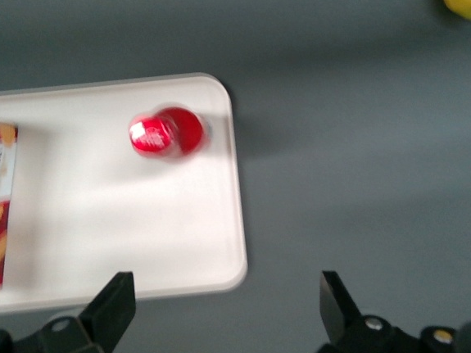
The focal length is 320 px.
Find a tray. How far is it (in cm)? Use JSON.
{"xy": [98, 210], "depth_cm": 39.1}
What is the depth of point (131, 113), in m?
0.384
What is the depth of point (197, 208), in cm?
39.6
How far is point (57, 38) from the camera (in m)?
0.378
